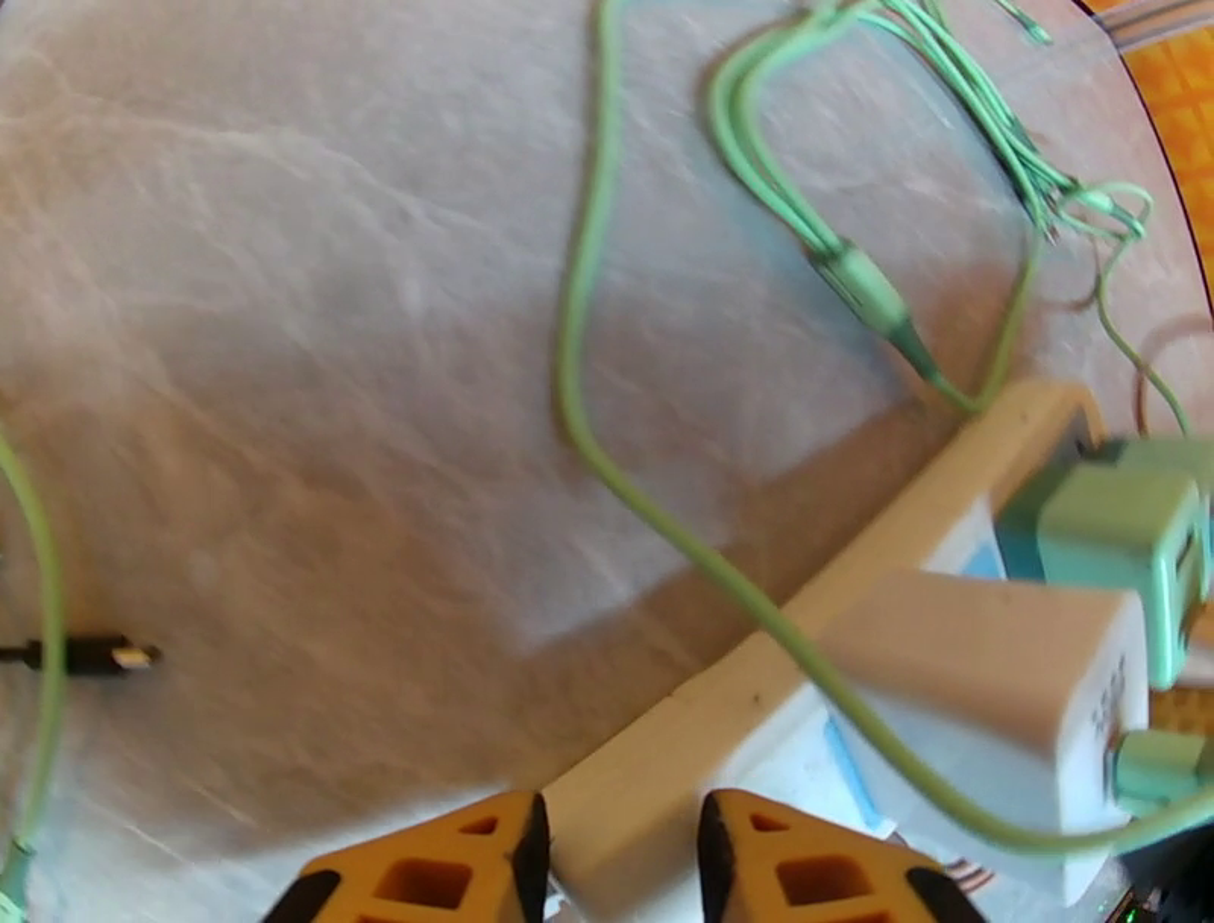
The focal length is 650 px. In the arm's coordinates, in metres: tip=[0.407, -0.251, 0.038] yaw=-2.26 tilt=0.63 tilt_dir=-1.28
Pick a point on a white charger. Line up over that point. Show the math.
White charger: pixel (985, 668)
Spot straight below the gripper: (616, 786)
Gap right in the image: about 0.040 m
Gap up in the image: about 0.022 m
Image right, in the arm's axes = (cos(yaw), sin(yaw)) = (cos(-2.26), sin(-2.26)) = (-0.636, -0.772)
Image up, in the arm's axes = (-sin(yaw), cos(yaw)) = (0.772, -0.636)
Move = gap right * image right + gap up * image up = 0.040 * (-0.636, -0.772) + 0.022 * (0.772, -0.636) = (-0.008, -0.045) m
Target = tip + move = (0.407, -0.251) + (-0.008, -0.045) = (0.399, -0.296) m
Length of the move = sqrt((-0.008)^2 + (-0.045)^2) = 0.046 m
Lined up before moving (within 0.02 m)? 0.046 >= 0.02, so no
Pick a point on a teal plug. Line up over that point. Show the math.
Teal plug: pixel (1114, 533)
Spot straight below the gripper: (616, 786)
Gap right in the image: about 0.090 m
Gap up in the image: about 0.040 m
Image right, in the arm's axes = (cos(yaw), sin(yaw)) = (cos(-2.26), sin(-2.26)) = (-0.636, -0.772)
Image up, in the arm's axes = (-sin(yaw), cos(yaw)) = (0.772, -0.636)
Move = gap right * image right + gap up * image up = 0.090 * (-0.636, -0.772) + 0.040 * (0.772, -0.636) = (-0.026, -0.095) m
Target = tip + move = (0.407, -0.251) + (-0.026, -0.095) = (0.381, -0.346) m
Length of the move = sqrt((-0.026)^2 + (-0.095)^2) = 0.098 m
Lined up before moving (within 0.02 m)? 0.098 >= 0.02, so no
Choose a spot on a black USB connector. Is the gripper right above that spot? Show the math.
Black USB connector: pixel (91, 656)
Spot straight below the gripper: (616, 786)
Gap right in the image: about -0.090 m
Gap up in the image: about 0.018 m
Image right, in the arm's axes = (cos(yaw), sin(yaw)) = (cos(-2.26), sin(-2.26)) = (-0.636, -0.772)
Image up, in the arm's axes = (-sin(yaw), cos(yaw)) = (0.772, -0.636)
Move = gap right * image right + gap up * image up = -0.090 * (-0.636, -0.772) + 0.018 * (0.772, -0.636) = (0.071, 0.058) m
Target = tip + move = (0.407, -0.251) + (0.071, 0.058) = (0.478, -0.193) m
Length of the move = sqrt(0.071^2 + 0.058^2) = 0.092 m
Lined up (within 0.02 m)? 0.092 >= 0.02, so no
